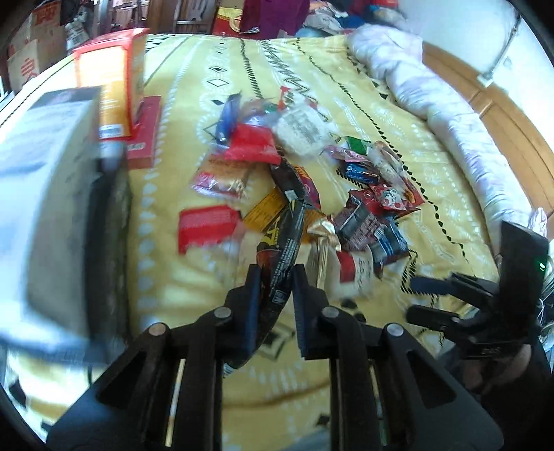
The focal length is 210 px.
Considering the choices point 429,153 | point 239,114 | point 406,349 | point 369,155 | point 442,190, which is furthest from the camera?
point 429,153

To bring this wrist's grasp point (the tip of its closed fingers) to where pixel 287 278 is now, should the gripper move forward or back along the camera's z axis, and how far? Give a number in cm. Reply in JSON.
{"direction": "back", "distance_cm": 2.1}

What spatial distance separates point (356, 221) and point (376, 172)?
0.153 meters

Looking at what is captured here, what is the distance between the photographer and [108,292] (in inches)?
3.85

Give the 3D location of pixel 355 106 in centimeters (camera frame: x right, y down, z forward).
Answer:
(24.7, -34.3, 54.0)

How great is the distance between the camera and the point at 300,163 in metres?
0.313

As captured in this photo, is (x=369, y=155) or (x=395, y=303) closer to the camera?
(x=395, y=303)

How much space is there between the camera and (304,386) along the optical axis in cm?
14.2

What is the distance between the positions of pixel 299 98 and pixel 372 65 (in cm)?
76.7

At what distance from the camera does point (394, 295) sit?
0.213m

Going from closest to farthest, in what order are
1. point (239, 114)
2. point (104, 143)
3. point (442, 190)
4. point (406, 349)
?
point (406, 349) < point (104, 143) < point (239, 114) < point (442, 190)

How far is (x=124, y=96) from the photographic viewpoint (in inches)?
6.63

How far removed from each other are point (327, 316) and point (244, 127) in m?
0.274

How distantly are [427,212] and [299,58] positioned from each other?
33.40 inches

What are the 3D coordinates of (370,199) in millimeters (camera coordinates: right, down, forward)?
(150, -33, 305)

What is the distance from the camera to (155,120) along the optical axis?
257mm

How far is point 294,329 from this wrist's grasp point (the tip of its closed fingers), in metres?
0.072

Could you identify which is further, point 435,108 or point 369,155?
point 435,108

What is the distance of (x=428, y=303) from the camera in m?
0.213

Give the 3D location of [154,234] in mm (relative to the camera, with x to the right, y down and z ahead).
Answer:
(-116, 13, 183)

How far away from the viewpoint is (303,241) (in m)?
0.211

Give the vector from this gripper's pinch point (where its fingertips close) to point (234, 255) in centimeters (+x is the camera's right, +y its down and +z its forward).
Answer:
(-3.7, -0.2, 6.8)

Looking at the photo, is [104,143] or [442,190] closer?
[104,143]

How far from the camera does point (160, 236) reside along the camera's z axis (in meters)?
0.184

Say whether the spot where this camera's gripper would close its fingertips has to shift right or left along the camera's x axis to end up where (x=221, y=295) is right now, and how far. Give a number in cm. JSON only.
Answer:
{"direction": "left", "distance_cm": 4.5}

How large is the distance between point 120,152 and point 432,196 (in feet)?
1.862

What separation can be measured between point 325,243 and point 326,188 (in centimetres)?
12.0
